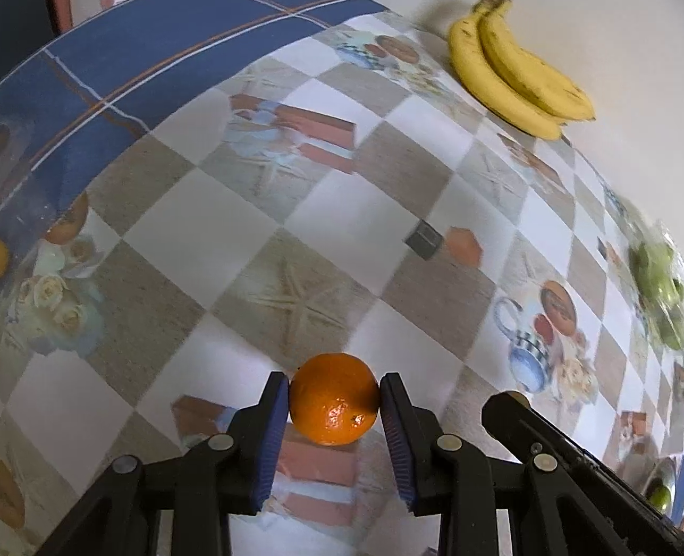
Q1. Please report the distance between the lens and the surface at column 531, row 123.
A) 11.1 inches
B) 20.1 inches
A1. A

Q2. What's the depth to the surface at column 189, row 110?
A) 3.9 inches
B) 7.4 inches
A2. B

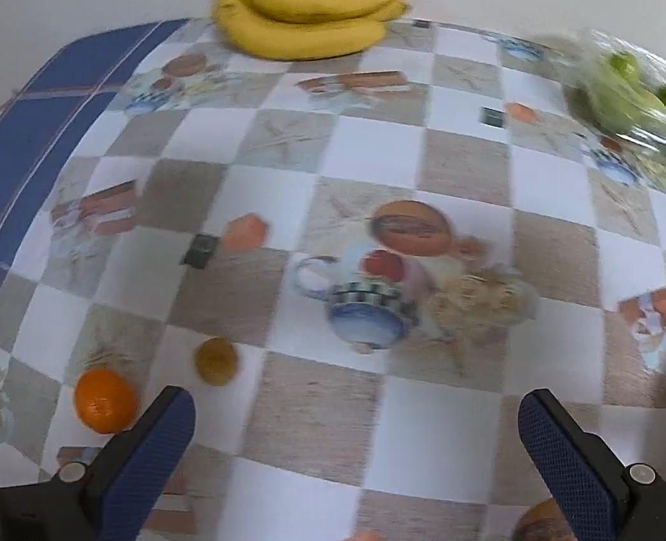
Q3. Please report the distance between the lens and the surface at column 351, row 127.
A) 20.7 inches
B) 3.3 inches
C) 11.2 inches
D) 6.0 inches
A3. C

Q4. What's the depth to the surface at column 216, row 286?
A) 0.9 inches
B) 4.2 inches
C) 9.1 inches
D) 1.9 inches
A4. C

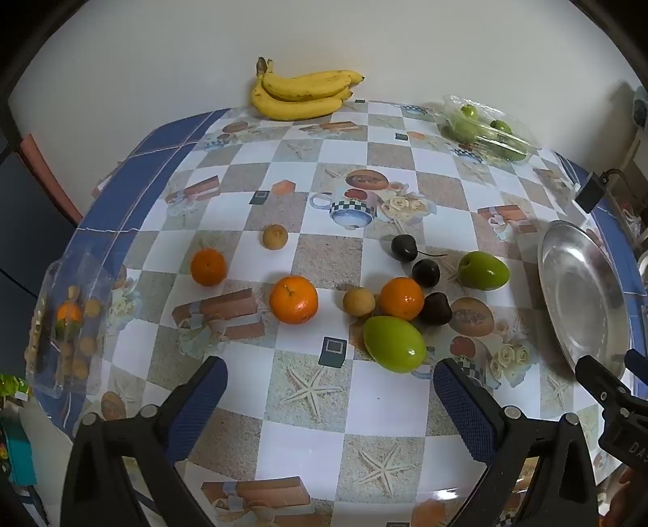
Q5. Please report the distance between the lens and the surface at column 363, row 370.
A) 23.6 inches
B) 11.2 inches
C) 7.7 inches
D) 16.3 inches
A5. C

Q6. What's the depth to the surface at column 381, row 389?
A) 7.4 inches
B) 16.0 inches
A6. A

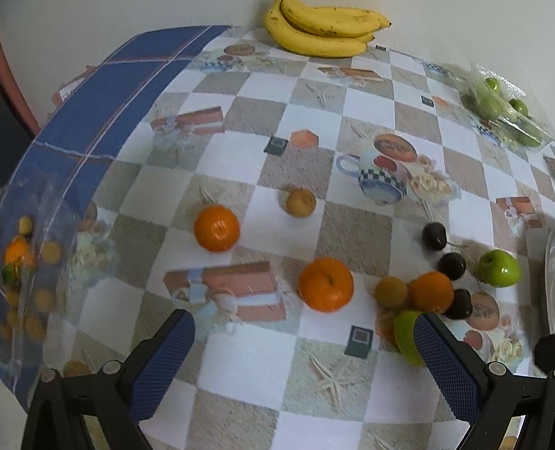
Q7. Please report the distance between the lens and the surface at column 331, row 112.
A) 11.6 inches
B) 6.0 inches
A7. A

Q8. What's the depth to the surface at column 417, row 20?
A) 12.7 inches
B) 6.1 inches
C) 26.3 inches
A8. A

